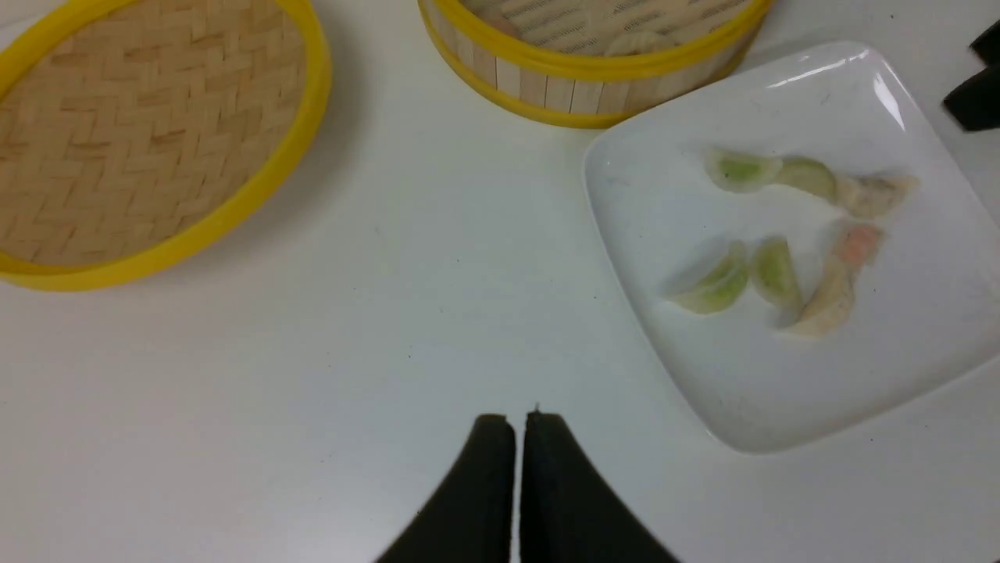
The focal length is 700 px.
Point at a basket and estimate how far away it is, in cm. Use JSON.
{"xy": [564, 88], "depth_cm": 45.5}
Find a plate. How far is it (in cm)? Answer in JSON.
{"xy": [779, 389], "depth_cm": 44.1}
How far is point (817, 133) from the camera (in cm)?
48.9
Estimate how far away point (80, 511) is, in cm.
42.5
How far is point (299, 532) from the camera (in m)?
0.422
